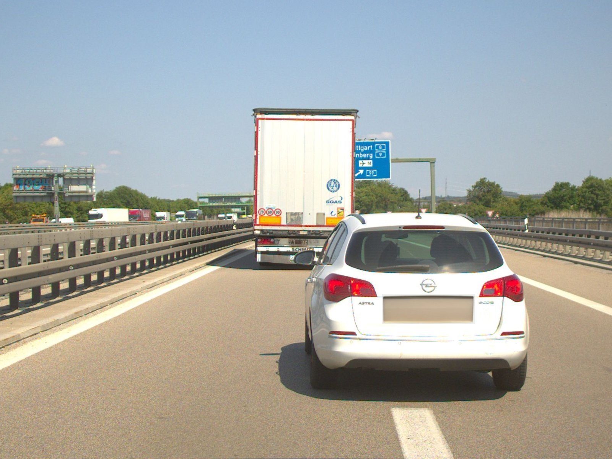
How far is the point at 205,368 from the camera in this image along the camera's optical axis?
1264 cm

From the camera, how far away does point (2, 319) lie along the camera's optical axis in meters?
16.7

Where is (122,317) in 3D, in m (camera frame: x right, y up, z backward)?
(-2.53, -1.21, -18.05)

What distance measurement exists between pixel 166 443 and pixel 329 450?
108 centimetres

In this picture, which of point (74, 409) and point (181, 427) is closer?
point (181, 427)

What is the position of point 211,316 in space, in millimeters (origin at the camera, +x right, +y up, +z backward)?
(-1320, -1211, -18343)

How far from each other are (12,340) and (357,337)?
19.8 feet

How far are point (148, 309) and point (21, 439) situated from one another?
11.1 m

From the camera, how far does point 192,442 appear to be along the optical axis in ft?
28.1

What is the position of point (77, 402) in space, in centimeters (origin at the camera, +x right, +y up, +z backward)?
(-180, -135, -1033)

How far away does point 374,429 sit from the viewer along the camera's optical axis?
918 cm

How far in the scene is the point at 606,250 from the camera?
1548 inches

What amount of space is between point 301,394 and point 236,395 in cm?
55

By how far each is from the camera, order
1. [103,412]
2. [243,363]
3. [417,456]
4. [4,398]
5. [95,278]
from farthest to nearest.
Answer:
[95,278] → [243,363] → [4,398] → [103,412] → [417,456]

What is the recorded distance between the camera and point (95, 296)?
69.3 feet

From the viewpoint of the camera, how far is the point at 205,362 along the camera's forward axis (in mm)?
12966

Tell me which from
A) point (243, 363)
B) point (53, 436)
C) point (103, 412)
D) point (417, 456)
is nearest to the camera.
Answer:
point (417, 456)

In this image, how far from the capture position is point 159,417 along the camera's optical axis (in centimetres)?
962

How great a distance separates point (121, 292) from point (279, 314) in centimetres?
425

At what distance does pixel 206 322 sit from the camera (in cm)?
1751

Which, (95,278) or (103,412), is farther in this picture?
(95,278)

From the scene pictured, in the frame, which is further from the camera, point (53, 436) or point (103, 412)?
point (103, 412)

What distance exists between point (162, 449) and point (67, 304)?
1118 centimetres
